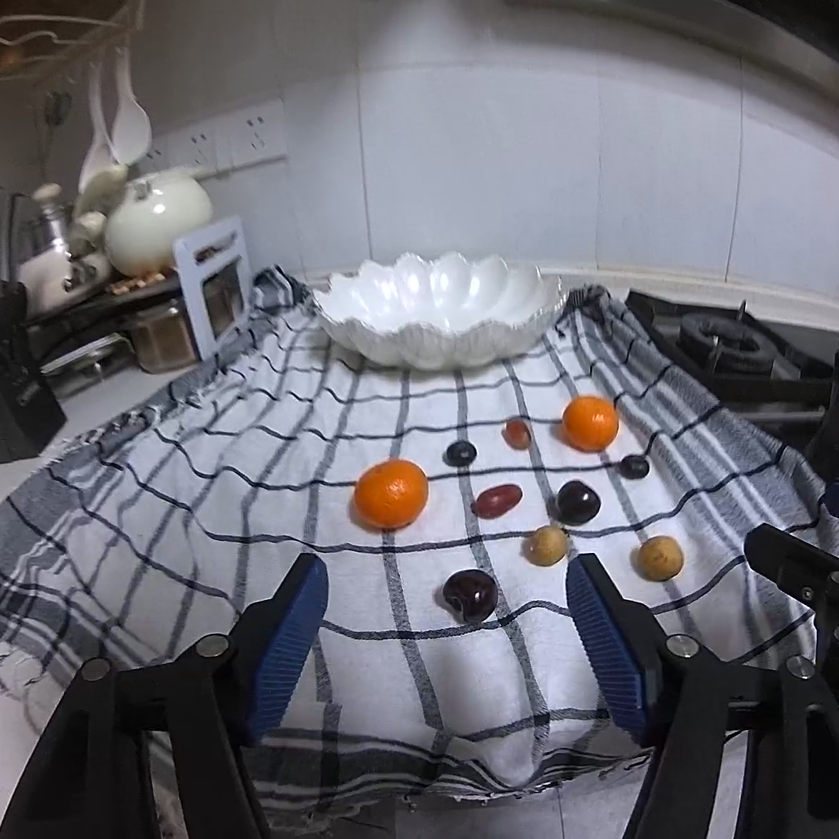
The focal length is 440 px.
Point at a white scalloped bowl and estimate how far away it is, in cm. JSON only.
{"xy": [445, 312], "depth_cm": 55.1}
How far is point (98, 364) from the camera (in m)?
0.525
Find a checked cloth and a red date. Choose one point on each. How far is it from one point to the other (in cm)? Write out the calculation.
Checked cloth: pixel (224, 504), depth ≈ 29.0 cm
Red date: pixel (496, 501), depth ≈ 27.4 cm
Gap across the image ≈ 19.4 cm
Depth gap = 29.0 - 27.4 = 1.6 cm
Distance = √(gap across the image² + depth gap²) = √(19.4² + 1.6²) = 19.5 cm
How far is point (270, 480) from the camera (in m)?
0.313
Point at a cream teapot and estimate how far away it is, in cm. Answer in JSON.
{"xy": [160, 223], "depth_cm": 39.4}
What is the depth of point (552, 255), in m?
0.595
